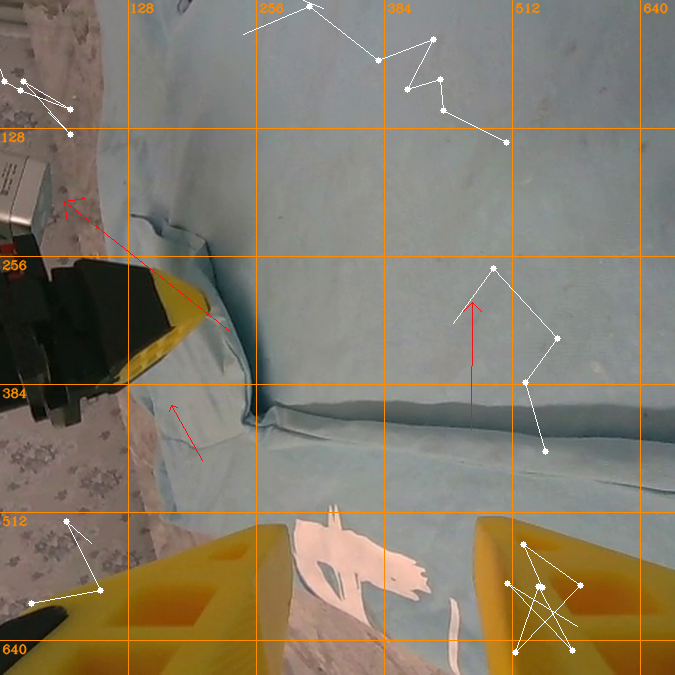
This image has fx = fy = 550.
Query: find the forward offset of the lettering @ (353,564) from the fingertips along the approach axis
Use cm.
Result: 15
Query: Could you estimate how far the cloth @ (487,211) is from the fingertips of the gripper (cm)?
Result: 12
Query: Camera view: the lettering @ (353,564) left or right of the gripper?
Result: left
